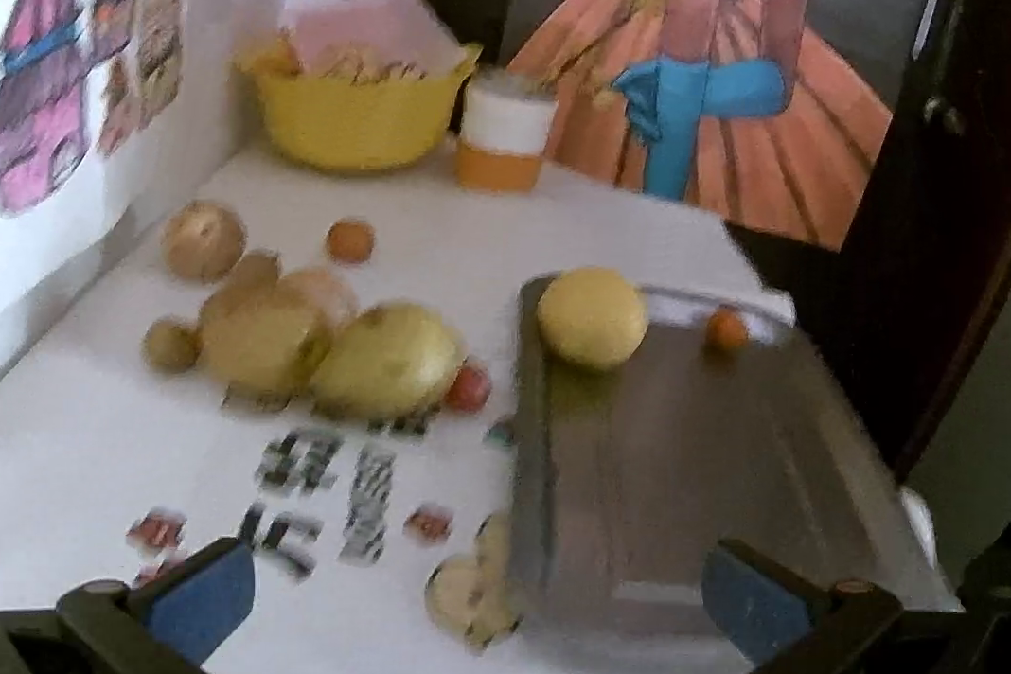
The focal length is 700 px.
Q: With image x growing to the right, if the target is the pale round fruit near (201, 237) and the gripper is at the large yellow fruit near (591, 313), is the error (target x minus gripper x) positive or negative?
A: Negative.
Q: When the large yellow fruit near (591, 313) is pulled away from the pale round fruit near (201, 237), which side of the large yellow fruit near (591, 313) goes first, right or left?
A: Right.
